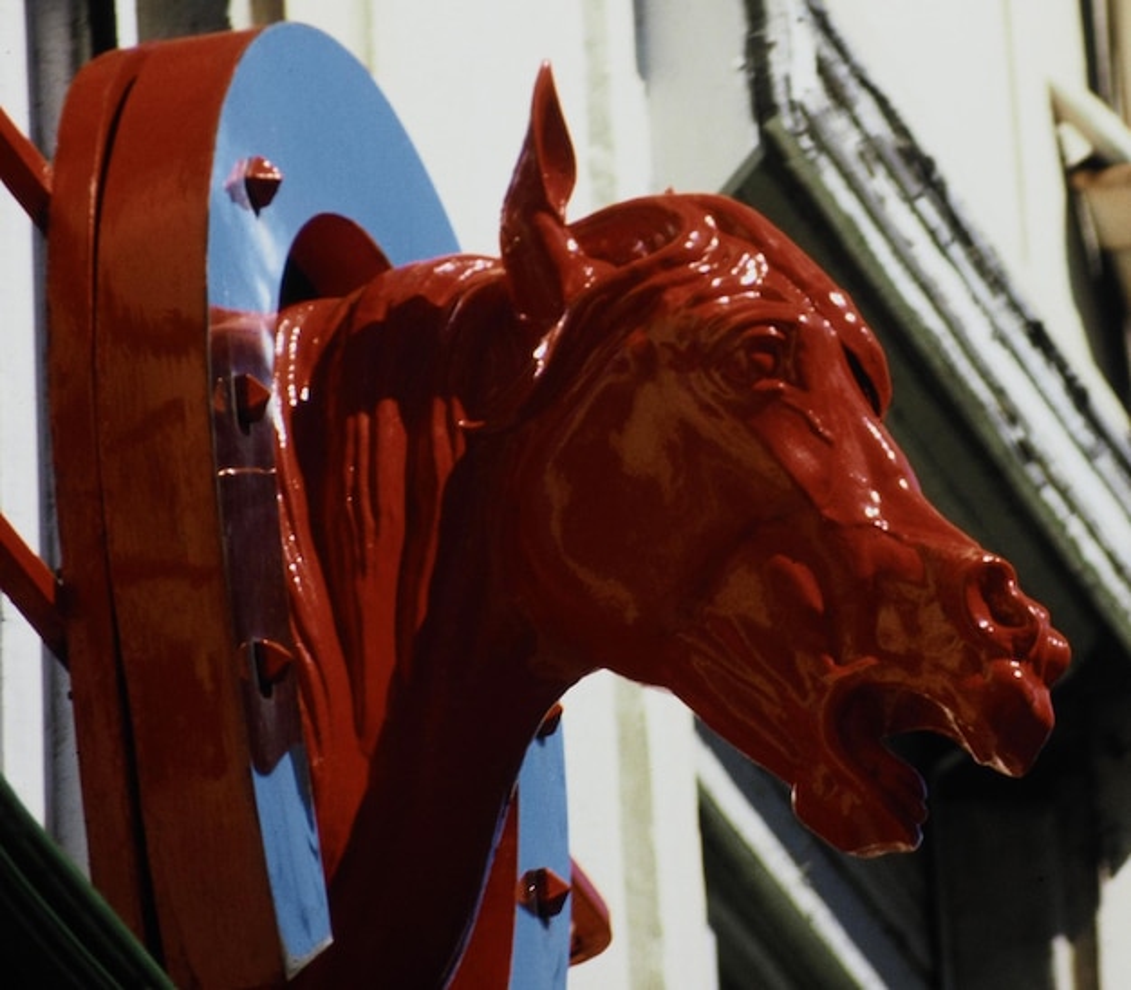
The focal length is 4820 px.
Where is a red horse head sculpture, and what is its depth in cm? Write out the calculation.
Pixel: (618, 539)
Edge pixels: (293, 546), (1001, 560)
Span in the image = √((1001 − 293)² + (560 − 546)²) = 708 px
True span ≈ 68.0 cm
Depth = focal length × true span ÷ span in the image = 4820 × 68.0 ÷ 708 = 462.9 cm
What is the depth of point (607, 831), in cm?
602.8
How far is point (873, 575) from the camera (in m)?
4.52
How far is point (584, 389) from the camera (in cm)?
462.1
